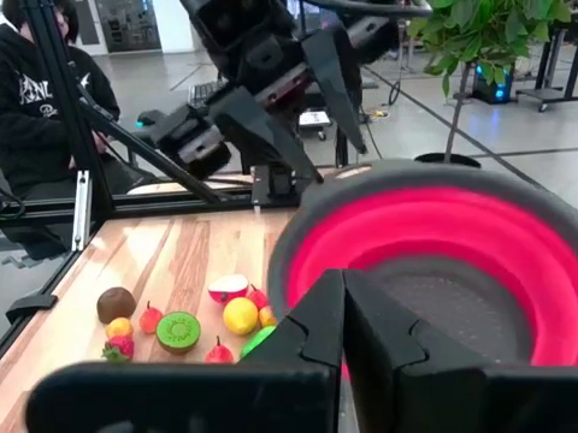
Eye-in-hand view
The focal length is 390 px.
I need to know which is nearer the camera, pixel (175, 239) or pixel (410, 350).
pixel (410, 350)
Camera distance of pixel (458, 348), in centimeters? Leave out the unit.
6.1
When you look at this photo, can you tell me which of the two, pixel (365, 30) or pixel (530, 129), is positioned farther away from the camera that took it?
pixel (530, 129)
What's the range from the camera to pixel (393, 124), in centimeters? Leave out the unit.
393.5
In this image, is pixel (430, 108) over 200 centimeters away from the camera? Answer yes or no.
Yes
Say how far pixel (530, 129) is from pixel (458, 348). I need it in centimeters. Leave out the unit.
423.2
